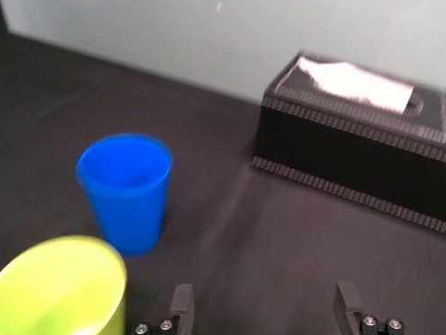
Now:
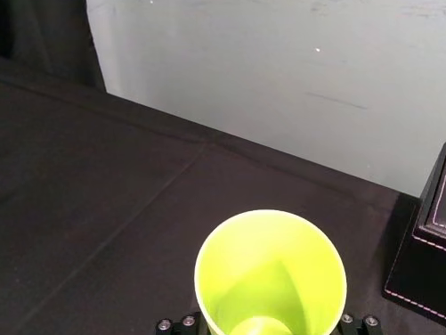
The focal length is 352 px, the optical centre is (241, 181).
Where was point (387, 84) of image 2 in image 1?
[278, 36]
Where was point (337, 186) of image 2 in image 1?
[224, 101]
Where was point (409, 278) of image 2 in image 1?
[265, 144]
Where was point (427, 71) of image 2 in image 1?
[308, 24]
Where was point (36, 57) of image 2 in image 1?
out of view
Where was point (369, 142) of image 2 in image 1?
hidden
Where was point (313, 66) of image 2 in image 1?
[216, 19]
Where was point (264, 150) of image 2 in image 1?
[164, 75]
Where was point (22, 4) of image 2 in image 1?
out of view
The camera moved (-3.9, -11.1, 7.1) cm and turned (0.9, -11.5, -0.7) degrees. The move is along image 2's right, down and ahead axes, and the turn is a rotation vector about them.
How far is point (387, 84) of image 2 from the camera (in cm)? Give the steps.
In image 1: (278, 36)
Lens distortion: small
With the camera's turn undone = (278, 36) rotated by (-0.9, 11.5, 0.7) degrees = (353, 37)
Parallax in y = 37 − 84 = -47 px
Pixels from centre = 37 − 181 = -144 px
Depth = (focal length × move down − pixels from centre × move ahead) ÷ parallax = (352 × (-11.1) − (-144) × 7.1) ÷ (-47) = (-3907.2 − (-1022.4)) ÷ (-47) = -2884.8 ÷ (-47) = 61.4 cm
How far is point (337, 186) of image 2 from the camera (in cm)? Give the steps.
In image 1: (224, 101)
Lens distortion: small
With the camera's turn undone = (224, 101) rotated by (-0.9, 11.5, 0.7) degrees = (296, 106)
Parallax in y = 106 − 186 = -80 px
Pixels from centre = 106 − 181 = -75 px
Depth = (focal length × move down − pixels from centre × move ahead) ÷ parallax = (352 × (-11.1) − (-75) × 7.1) ÷ (-80) = (-3907.2 − (-532.5)) ÷ (-80) = -3374.7 ÷ (-80) = 42.2 cm
